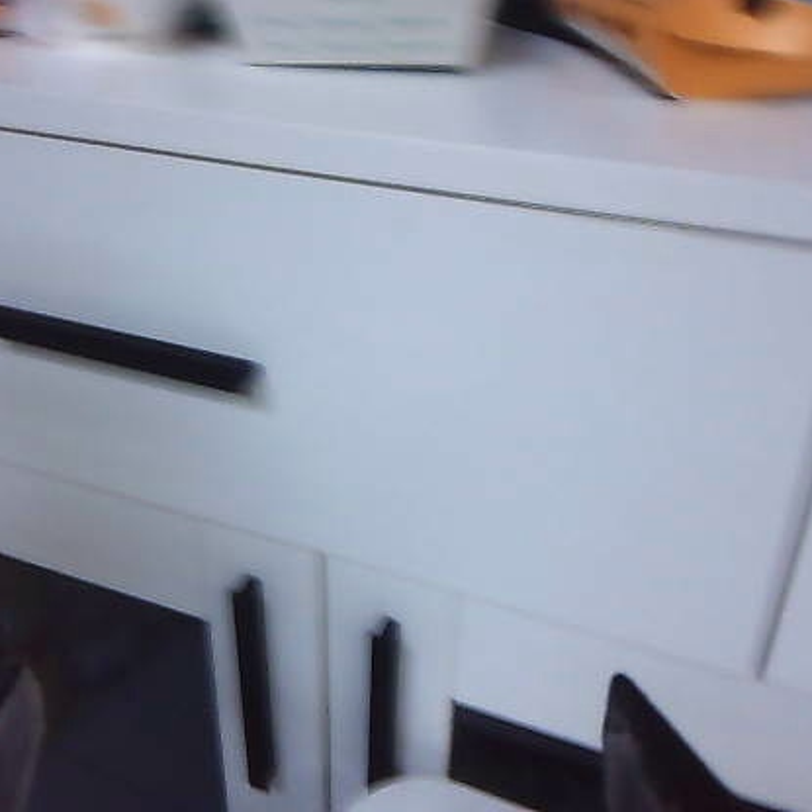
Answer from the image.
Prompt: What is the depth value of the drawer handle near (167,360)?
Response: Roughly 15.6 inches.

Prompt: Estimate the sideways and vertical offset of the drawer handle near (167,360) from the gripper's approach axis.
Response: The in-plane displacement from the gripper axis to the drawer handle near (167,360) amounts to 4.0 inches left and 5.3 inches down.

